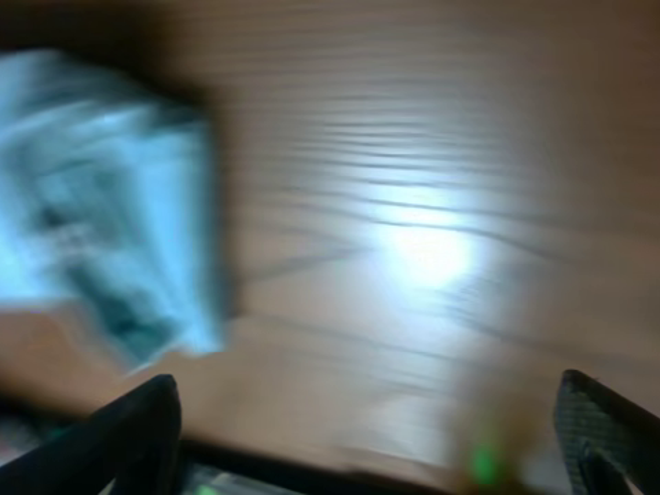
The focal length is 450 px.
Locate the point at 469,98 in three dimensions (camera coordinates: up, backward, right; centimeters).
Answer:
(5.5, -16.2, 5.2)

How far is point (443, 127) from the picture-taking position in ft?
0.560

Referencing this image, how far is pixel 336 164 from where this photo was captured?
0.645 feet

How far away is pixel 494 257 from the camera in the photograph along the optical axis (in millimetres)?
192

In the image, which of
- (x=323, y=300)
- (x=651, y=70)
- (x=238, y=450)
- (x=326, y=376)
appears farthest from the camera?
(x=238, y=450)

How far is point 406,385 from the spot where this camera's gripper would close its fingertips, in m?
0.170

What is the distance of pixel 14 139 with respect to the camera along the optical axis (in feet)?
0.652

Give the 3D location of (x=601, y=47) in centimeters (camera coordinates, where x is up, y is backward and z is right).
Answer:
(6.5, -13.8, 8.9)

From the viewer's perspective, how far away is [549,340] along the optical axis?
0.668 feet

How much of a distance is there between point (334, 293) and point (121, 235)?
10.7cm

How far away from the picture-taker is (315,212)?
214mm

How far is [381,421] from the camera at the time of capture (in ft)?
0.920

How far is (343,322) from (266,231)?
2.57 inches

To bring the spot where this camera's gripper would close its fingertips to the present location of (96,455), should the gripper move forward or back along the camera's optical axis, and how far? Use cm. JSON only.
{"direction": "back", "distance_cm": 2.4}

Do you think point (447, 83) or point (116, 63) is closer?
point (447, 83)

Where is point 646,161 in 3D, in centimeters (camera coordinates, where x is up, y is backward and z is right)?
(3.1, -15.0, 11.3)

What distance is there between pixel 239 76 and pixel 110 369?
278mm

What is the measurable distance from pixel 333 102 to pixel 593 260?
12.5cm

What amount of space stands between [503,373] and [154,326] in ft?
0.611

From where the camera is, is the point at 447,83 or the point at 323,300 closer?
the point at 447,83

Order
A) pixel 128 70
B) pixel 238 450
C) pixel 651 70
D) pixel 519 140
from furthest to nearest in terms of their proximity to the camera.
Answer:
1. pixel 238 450
2. pixel 128 70
3. pixel 519 140
4. pixel 651 70

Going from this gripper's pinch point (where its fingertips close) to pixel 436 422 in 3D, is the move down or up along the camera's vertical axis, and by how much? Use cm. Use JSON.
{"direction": "down", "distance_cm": 7.1}

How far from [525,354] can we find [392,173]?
112mm

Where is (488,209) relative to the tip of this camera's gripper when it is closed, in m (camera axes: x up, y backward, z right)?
(0.050, -0.087, 0.059)

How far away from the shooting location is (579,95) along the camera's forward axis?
0.147 m

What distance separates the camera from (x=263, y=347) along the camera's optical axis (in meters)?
0.282

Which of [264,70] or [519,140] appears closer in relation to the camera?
[519,140]
